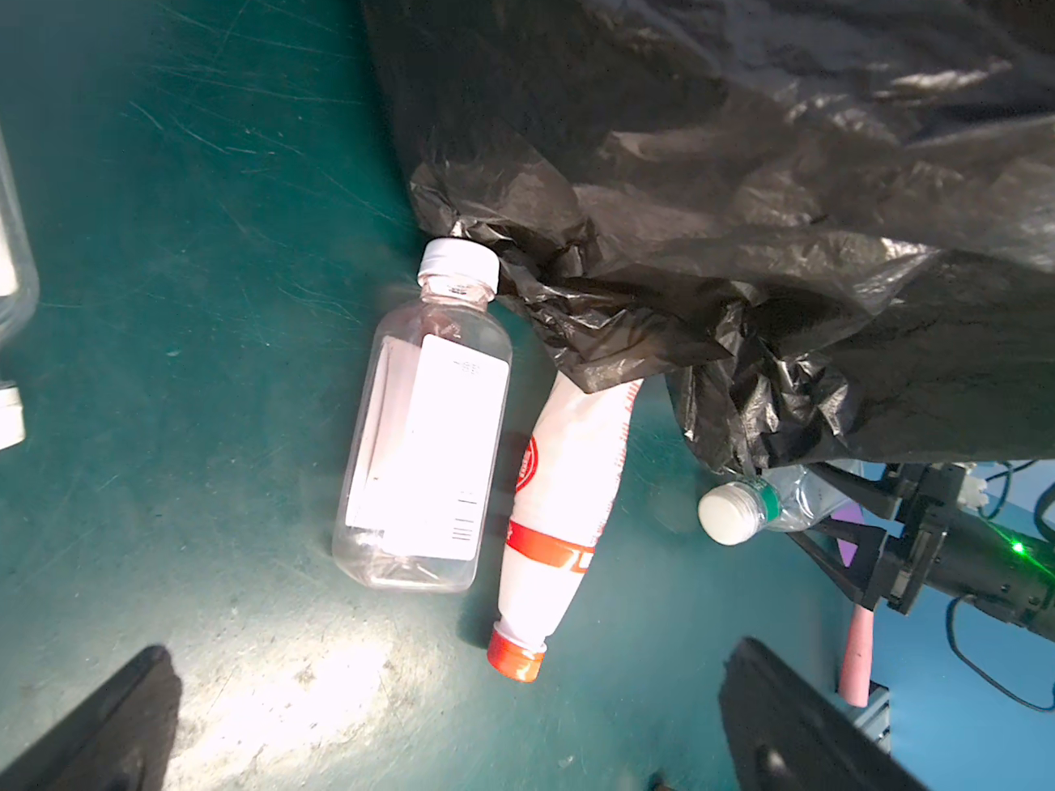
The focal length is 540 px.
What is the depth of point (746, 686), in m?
0.085
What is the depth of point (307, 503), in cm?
25.8
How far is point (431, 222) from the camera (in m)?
0.265
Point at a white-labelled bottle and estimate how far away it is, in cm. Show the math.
Location: (435, 391)
Endpoints: (361, 403), (500, 428)
Size in the image = sqrt((500 - 361)^2 + (428 - 403)^2) = 141 px
Actual size: about 6.9 cm
Depth = focal length * actual size / size in the image = 540 * 6.9 / 141 = 26.4 cm
